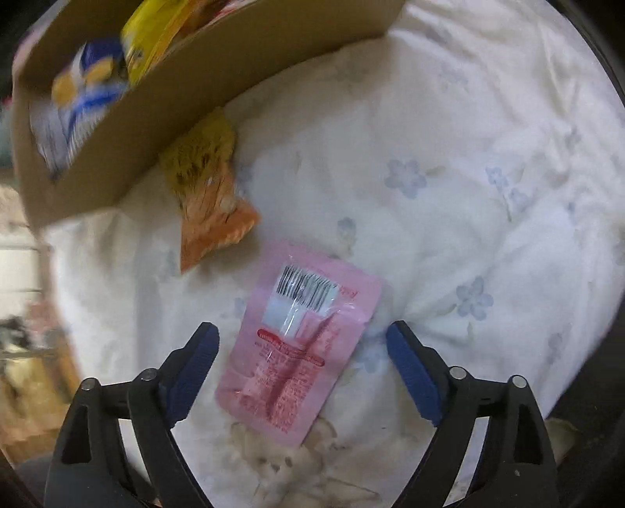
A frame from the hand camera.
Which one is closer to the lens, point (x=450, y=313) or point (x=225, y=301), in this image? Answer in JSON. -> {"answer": "point (x=450, y=313)"}
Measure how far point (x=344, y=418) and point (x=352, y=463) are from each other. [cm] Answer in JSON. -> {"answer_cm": 3.5}
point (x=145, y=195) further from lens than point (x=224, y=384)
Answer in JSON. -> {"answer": true}
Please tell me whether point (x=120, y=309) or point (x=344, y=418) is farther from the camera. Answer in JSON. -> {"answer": "point (x=120, y=309)"}
